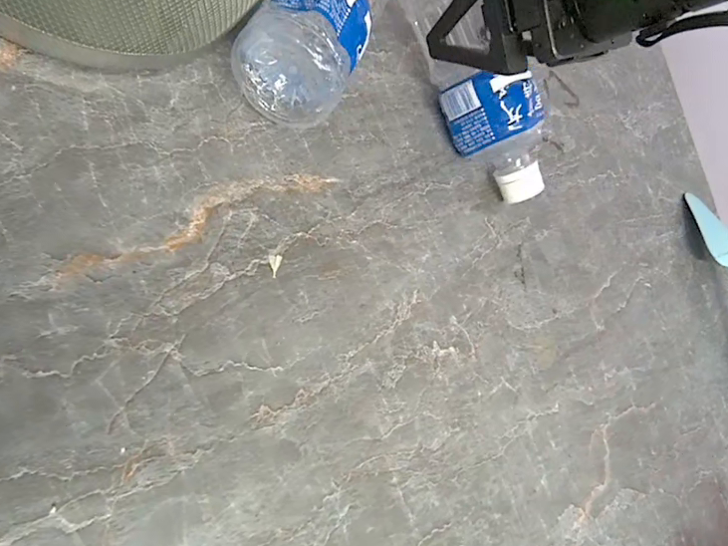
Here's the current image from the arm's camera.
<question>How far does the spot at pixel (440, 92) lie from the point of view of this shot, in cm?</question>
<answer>49cm</answer>
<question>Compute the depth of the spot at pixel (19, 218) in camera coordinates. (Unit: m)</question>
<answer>0.30m</answer>
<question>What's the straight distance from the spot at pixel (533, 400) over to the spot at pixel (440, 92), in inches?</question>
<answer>8in</answer>
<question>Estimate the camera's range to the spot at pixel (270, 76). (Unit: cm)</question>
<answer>37cm</answer>
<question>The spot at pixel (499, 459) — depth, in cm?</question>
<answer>42cm</answer>
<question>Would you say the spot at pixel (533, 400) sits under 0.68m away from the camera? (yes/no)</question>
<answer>Yes</answer>
